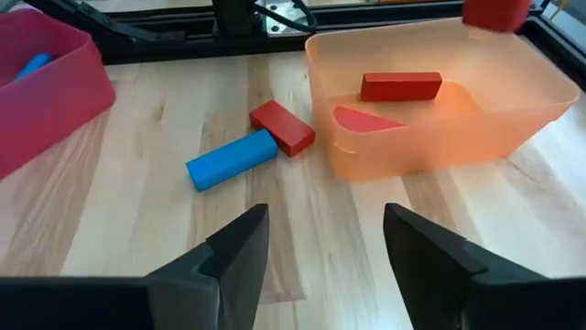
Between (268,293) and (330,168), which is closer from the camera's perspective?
(268,293)

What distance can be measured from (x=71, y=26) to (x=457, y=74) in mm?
421

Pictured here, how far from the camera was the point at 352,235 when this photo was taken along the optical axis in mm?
222

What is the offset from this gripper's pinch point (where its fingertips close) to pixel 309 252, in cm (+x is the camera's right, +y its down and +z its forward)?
(-0.3, 4.3, 10.6)

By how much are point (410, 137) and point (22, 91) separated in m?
0.308

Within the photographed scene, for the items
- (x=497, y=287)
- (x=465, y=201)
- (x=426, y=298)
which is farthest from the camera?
(x=465, y=201)

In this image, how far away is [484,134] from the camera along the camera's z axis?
0.740ft

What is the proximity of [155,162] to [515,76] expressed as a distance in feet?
1.103

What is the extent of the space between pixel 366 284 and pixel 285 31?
0.968 ft

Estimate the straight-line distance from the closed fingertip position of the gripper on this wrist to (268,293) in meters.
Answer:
0.115

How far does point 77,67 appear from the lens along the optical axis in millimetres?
264

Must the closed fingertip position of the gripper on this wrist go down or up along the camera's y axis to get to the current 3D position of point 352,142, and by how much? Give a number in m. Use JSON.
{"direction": "up", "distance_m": 0.036}

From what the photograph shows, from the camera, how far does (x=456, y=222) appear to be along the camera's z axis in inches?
8.93

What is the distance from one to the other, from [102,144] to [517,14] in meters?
0.327

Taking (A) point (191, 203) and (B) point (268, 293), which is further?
(A) point (191, 203)

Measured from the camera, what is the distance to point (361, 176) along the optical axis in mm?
245

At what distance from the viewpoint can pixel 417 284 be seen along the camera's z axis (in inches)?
3.17

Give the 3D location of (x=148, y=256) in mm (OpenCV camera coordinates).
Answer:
(-109, 65, 215)

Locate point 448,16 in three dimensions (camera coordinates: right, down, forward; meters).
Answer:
(0.204, -0.204, 0.399)

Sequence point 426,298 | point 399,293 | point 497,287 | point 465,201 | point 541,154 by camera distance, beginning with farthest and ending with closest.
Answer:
point 541,154
point 465,201
point 399,293
point 426,298
point 497,287

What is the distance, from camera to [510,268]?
61mm

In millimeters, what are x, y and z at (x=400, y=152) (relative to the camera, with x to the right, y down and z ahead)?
(78, -11, 226)

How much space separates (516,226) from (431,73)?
160 millimetres

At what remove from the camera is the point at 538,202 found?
236mm

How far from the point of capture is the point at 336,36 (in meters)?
0.266

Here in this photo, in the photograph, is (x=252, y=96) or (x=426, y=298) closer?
(x=426, y=298)

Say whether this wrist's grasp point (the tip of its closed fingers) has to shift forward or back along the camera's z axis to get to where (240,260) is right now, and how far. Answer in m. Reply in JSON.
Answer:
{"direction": "back", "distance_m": 0.037}
